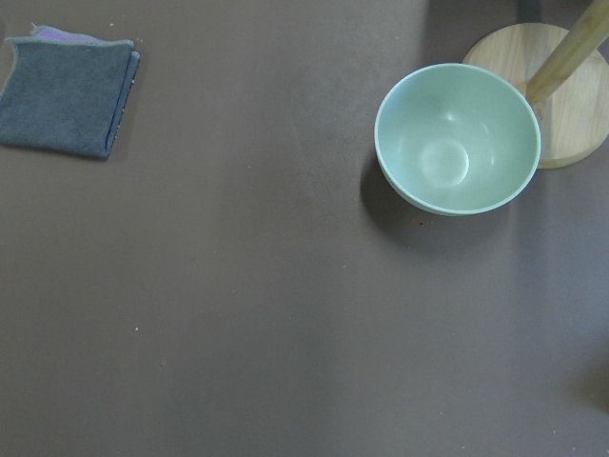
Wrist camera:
Give me the depth of pixel (112, 330). Measure in cm. -> 38.7
Say how far pixel (378, 180) is from pixel (162, 347). Measure in cm. -> 24.4
What's the straight distance from pixel (49, 253) over to pixel (431, 99)? Measure in cm. -> 37.7
What distance separates pixel (480, 433) from the camera? Measure in cm. -> 35.6
From the camera, how far is pixel (162, 347)? Measure in cm. -> 38.2
